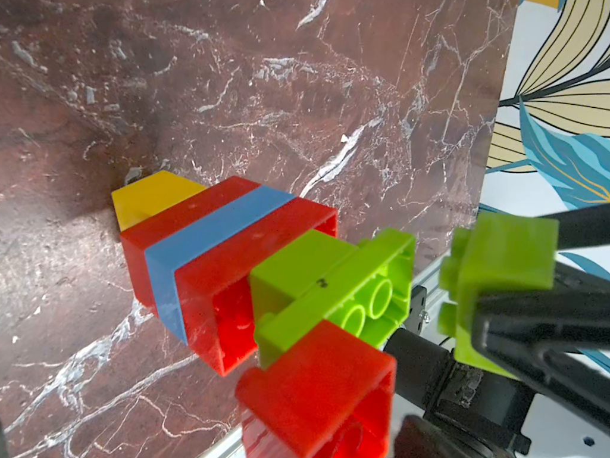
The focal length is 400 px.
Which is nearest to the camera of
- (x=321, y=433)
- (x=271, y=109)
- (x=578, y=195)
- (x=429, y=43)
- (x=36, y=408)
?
(x=321, y=433)

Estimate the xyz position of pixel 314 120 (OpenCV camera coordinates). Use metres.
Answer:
(0.004, -0.074, 0.299)

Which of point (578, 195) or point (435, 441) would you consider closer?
point (435, 441)

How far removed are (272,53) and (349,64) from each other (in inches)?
3.38

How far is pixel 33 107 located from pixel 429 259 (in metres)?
0.507

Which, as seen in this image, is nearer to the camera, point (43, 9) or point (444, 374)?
point (43, 9)

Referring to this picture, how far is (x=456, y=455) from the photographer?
0.300 ft

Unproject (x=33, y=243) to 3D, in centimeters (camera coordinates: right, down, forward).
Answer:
(-12.2, 0.7, 15.7)

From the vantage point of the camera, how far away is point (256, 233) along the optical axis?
14.4 cm

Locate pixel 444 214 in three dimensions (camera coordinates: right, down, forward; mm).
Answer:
(166, -20, 570)

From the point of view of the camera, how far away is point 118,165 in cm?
18.2

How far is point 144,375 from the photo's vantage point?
23.4 centimetres

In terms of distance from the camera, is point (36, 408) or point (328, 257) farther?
point (36, 408)

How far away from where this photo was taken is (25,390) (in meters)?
0.173

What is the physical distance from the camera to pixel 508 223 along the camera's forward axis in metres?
0.137

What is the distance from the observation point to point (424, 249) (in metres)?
0.549

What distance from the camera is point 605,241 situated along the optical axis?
0.455 ft

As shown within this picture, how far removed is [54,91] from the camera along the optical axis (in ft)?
0.484

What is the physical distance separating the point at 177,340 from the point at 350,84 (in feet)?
0.718

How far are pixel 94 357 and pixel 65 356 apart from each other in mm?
17

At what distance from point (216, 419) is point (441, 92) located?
370mm

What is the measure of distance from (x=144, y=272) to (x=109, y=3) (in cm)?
11.3

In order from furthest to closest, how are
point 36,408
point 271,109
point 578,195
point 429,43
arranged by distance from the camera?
point 578,195 → point 429,43 → point 271,109 → point 36,408
